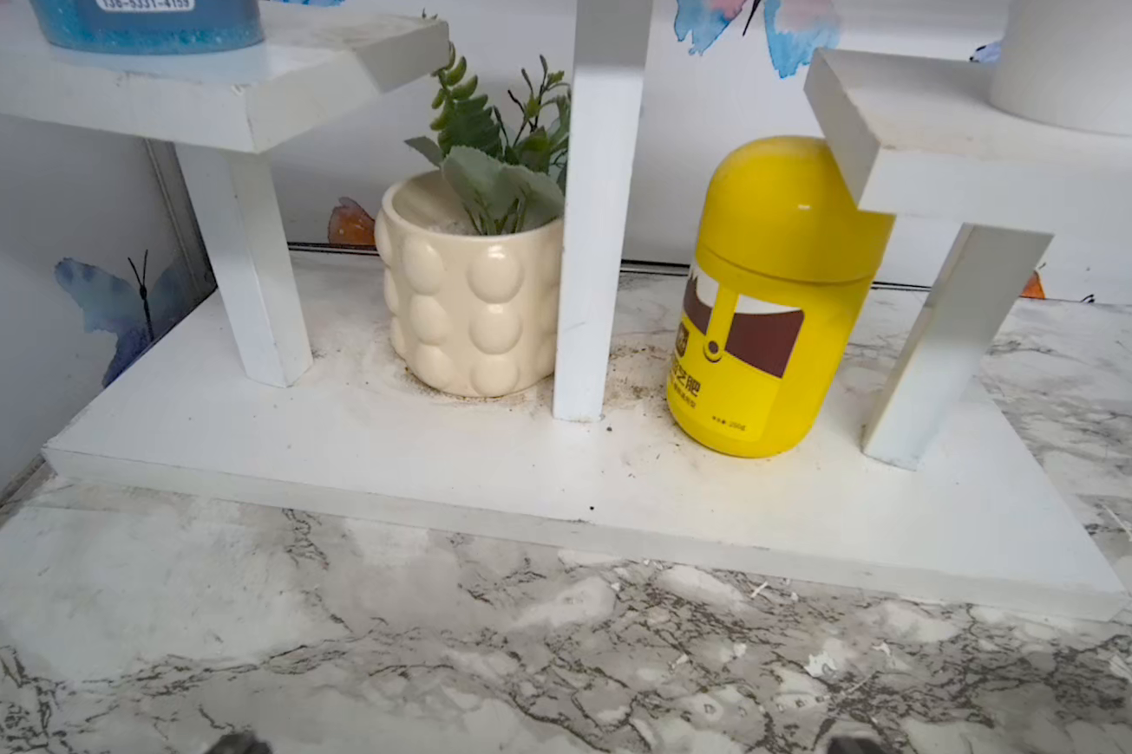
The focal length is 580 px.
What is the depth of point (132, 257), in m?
0.406
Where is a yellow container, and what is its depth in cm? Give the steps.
Location: (788, 262)
Edge pixels: (691, 269), (853, 323)
Size in the image = sqrt((853 - 691)^2 + (323 - 269)^2) = 171 px
Actual size ≈ 6.7 cm
Depth = focal length * actual size / size in the image = 580 * 6.7 / 171 = 22.7 cm
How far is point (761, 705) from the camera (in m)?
0.209
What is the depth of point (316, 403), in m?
0.289
